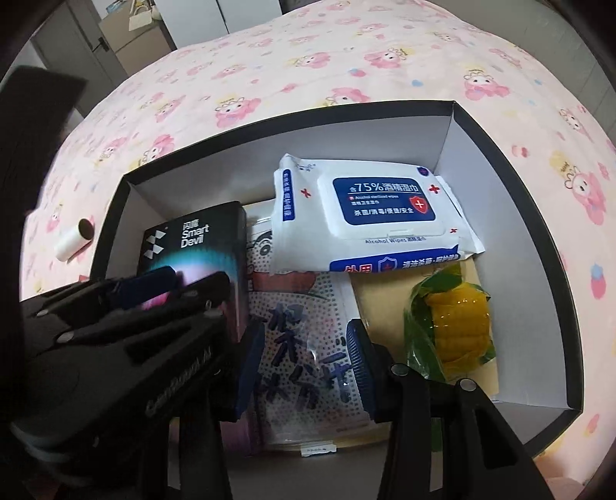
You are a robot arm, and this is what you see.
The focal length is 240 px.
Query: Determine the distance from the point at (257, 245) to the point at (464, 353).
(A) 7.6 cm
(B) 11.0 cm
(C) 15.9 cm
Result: C
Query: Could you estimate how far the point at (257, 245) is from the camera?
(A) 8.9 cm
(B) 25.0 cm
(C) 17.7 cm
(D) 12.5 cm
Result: C
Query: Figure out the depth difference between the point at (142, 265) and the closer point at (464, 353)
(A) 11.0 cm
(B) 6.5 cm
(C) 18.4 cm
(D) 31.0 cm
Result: B
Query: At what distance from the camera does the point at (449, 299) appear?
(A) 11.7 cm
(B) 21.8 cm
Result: A
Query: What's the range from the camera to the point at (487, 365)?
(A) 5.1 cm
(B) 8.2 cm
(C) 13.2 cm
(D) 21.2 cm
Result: C
